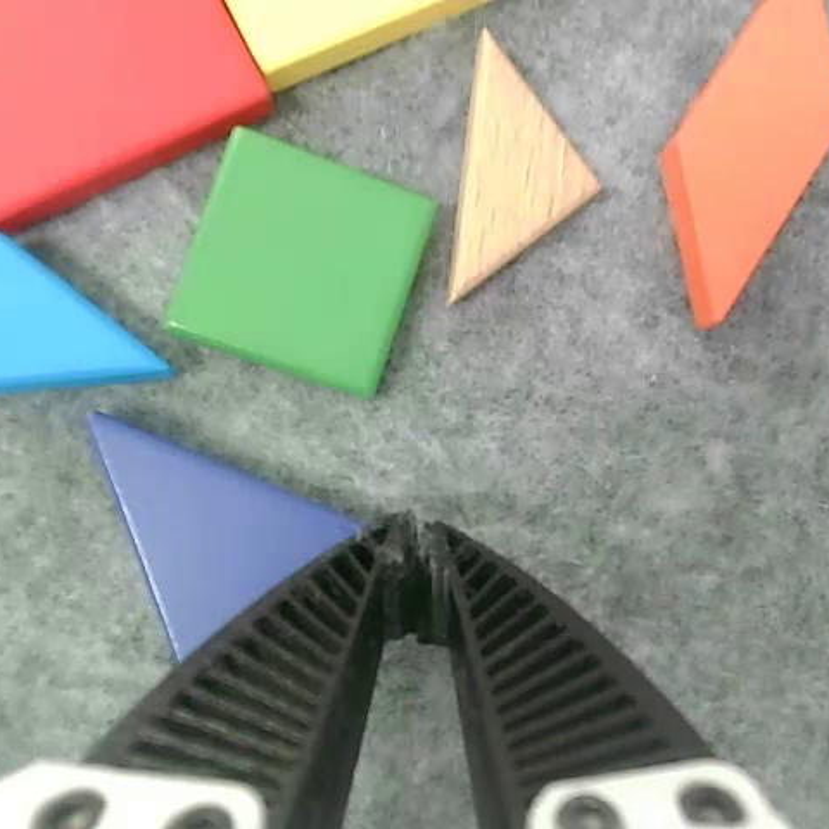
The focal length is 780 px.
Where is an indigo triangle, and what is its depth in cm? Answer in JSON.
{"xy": [209, 527], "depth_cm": 12.2}
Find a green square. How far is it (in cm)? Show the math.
Position in the image: (301, 259)
Opposite edges: (198, 226), (406, 301)
Apparent span = √((406 − 198)² + (301 − 226)²) = 221 px
Real span ≈ 3.5 cm
Depth = focal length × real span / apparent span = 780 × 3.5 / 221 = 12.4 cm
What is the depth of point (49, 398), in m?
0.129
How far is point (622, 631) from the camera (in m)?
0.139
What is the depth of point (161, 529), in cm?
12.2
